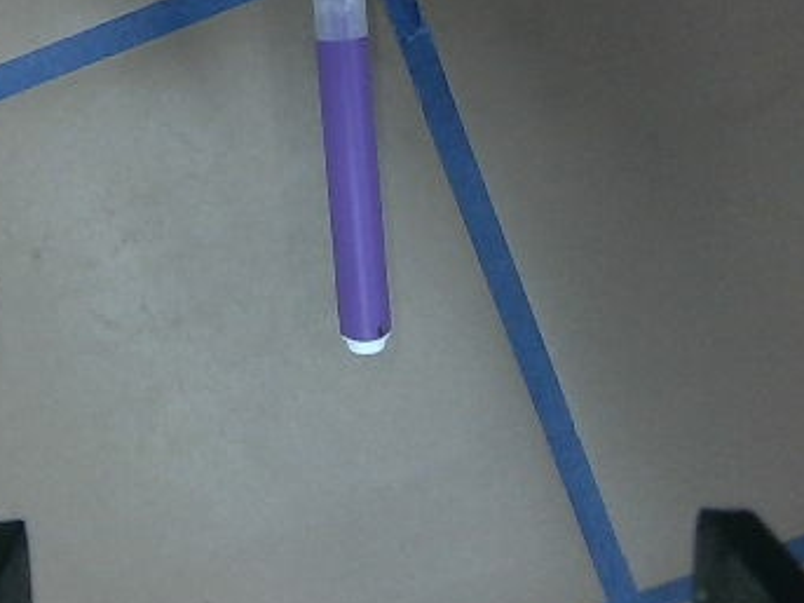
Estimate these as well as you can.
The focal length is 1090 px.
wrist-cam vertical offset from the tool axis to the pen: Up by 2.3 inches.
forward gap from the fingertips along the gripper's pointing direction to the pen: 6.5 inches.
